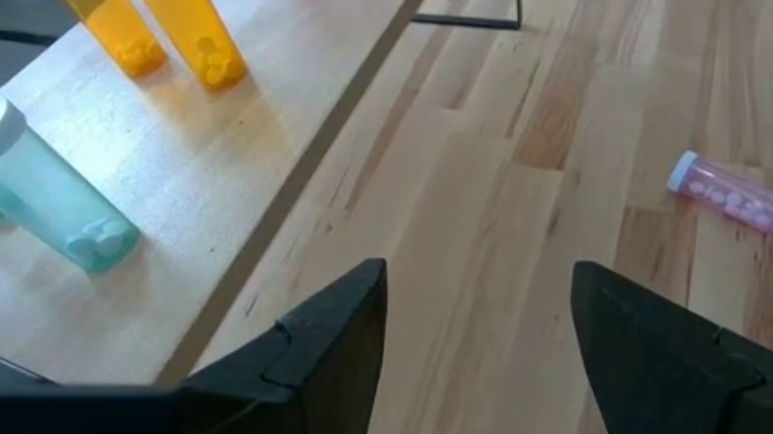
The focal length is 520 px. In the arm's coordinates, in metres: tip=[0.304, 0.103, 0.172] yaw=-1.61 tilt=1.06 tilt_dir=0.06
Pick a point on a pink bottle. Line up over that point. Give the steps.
Pink bottle: pixel (727, 192)
Where the gripper would land: below the picture
Offset right in the picture ~ 0.134 m
Offset up in the picture ~ 0.148 m
Picture right, in the arm's axes = (cos(yaw), sin(yaw)) = (cos(-1.61), sin(-1.61)) = (-0.039, -0.999)
Picture up, in the arm's axes = (-sin(yaw), cos(yaw)) = (0.999, -0.039)
Move = offset right * picture right + offset up * picture up = 0.134 * (-0.039, -0.999) + 0.148 * (0.999, -0.039) = (0.143, -0.140) m
Goal = tip + move = (0.304, 0.103) + (0.143, -0.140) = (0.447, -0.037) m
Length of the move = sqrt(0.143**2 + (-0.140)**2) = 0.200 m
Lined up before moving (within 0.02 m)? 0.200 >= 0.02, so no
